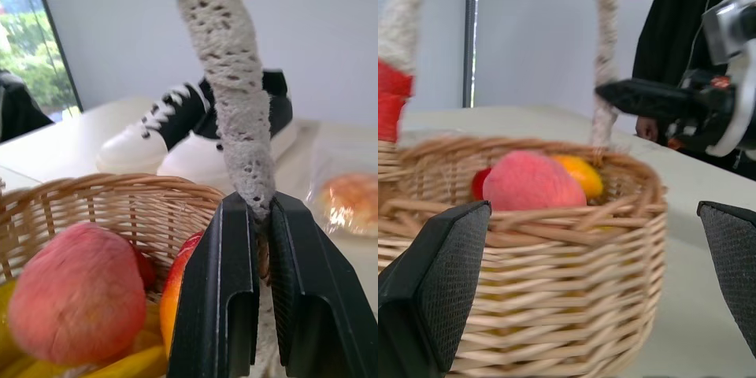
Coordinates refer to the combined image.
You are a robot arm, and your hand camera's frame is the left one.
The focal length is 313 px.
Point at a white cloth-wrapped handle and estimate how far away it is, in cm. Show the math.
Pixel: (237, 95)
Edges: (217, 117), (268, 101)
Size in pixels = √((268 − 217)² + (117 − 101)²) = 53 px
Physical size ≈ 1.4 cm
Depth = focal length × physical size / size in pixels = 313 × 1.4 / 53 = 8.3 cm
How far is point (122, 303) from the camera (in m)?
0.16
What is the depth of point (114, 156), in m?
0.40
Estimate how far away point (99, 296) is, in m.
0.15
